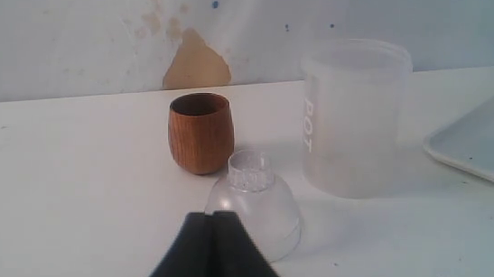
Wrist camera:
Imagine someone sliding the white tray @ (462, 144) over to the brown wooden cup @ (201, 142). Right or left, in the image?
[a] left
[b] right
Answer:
a
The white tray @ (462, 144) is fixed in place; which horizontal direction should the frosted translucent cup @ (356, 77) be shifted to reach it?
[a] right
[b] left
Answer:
a
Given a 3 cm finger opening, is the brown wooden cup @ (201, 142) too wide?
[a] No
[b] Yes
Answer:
b
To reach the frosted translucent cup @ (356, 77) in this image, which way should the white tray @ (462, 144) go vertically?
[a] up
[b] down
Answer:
a
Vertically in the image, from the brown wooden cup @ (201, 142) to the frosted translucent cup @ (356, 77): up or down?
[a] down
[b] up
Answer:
b
